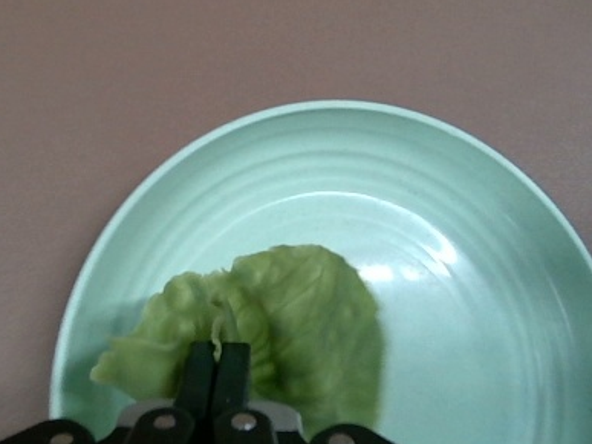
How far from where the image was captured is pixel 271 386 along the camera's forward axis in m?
0.175

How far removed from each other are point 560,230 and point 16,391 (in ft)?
0.673

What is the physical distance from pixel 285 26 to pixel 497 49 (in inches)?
3.85

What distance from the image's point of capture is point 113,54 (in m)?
0.232

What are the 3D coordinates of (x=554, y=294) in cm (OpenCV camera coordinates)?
(9.7, 2.7, 23.3)

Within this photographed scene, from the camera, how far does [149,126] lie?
0.230 meters

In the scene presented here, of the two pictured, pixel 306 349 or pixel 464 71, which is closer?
pixel 306 349

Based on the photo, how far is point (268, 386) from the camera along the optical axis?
175mm

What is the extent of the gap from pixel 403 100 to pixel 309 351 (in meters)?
0.128

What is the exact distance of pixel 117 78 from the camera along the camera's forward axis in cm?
23.1

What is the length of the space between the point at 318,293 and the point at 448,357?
0.082 meters

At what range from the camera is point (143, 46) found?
0.235 meters

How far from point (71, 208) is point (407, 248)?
13.0cm

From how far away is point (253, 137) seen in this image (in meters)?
0.214

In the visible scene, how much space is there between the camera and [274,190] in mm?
227

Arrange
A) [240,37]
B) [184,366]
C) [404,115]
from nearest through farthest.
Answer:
[184,366] < [404,115] < [240,37]

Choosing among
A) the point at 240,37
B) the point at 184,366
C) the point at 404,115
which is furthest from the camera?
the point at 240,37

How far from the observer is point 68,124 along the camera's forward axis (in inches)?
8.80

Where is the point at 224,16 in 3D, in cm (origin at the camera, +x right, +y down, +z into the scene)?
(-3.1, -8.8, 24.5)

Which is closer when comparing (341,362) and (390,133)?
(341,362)

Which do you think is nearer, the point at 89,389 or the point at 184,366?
the point at 184,366

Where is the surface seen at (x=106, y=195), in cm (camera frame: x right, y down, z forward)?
(-7.2, -1.0, 22.2)

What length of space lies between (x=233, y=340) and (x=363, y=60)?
0.143 m
